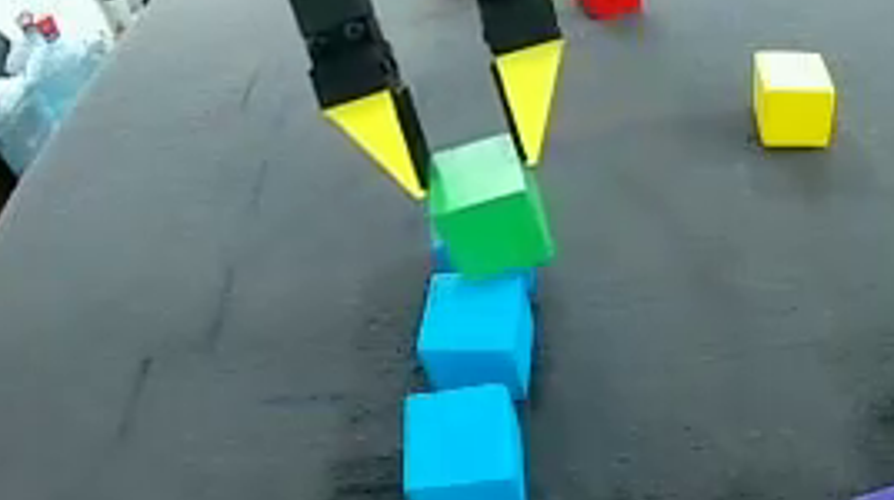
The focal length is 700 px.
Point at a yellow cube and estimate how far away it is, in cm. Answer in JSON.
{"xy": [795, 95], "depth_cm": 25.2}
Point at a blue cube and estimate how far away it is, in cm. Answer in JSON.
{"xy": [462, 435], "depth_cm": 19.1}
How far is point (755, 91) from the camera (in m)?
0.28
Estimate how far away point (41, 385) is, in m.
0.28
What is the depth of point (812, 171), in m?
0.26
